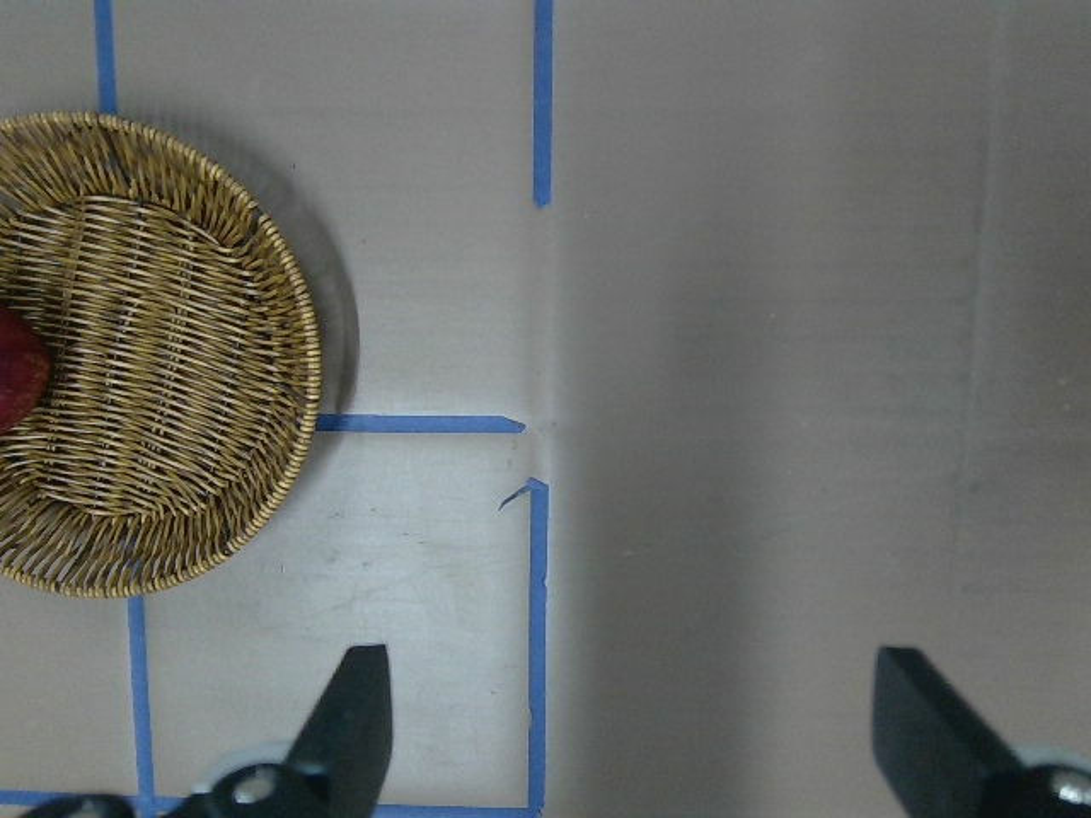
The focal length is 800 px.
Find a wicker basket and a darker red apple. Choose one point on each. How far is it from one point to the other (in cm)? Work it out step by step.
Wicker basket: at (161, 288), depth: about 43.3 cm
Darker red apple: at (24, 357), depth: about 40.4 cm
Offset across the image: about 6.8 cm
Depth offset = 43.3 - 40.4 = 2.9 cm
Distance = sqrt(offset across the image^2 + depth offset^2) = sqrt(6.8^2 + 2.9^2) = 7.4 cm
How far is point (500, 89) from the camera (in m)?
0.416
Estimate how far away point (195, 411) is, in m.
0.443
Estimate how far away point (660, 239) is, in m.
0.428
